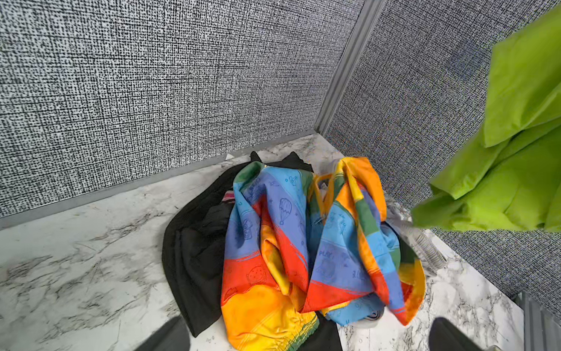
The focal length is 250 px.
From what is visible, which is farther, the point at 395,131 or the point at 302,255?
the point at 395,131

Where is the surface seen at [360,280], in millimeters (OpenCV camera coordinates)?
(114, 139, 340)

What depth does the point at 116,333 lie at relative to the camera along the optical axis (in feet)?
1.02

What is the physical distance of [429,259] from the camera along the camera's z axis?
0.56m

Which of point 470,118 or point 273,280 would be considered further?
point 470,118

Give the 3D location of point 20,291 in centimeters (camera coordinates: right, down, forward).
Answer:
(-29.5, 12.5, 31.8)

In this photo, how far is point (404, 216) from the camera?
65.3 centimetres

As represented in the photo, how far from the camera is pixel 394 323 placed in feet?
1.37

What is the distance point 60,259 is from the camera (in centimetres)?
35.2

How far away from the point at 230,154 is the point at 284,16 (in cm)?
29.9

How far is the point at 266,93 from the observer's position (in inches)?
24.65

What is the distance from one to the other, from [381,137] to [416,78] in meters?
0.17

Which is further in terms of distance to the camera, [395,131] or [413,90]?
[395,131]

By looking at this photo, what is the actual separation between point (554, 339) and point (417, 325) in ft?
1.26

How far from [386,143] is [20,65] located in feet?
2.44

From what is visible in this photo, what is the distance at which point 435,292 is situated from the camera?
1.615 ft

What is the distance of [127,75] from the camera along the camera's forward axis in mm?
407

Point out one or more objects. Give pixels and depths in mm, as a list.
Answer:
- rainbow-blocked garment (299,236): 354 mm
